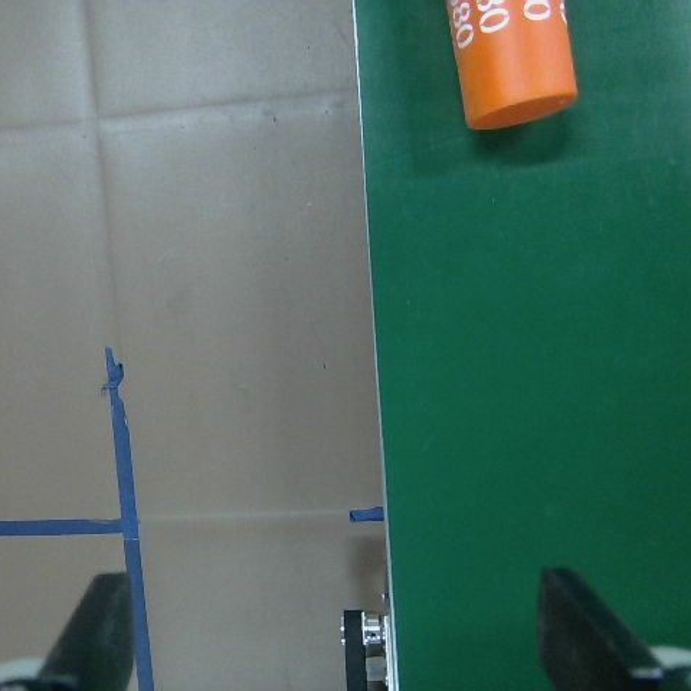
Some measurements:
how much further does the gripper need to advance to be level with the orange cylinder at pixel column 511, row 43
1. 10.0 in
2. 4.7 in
2
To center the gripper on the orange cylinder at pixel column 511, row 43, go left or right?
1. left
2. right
2
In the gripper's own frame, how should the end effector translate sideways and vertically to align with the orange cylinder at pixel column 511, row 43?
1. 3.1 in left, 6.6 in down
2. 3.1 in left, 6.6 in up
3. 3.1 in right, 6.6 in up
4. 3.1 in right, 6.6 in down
3
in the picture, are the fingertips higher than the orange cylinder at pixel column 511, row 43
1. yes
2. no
2
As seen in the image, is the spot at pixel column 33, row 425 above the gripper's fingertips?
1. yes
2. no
1
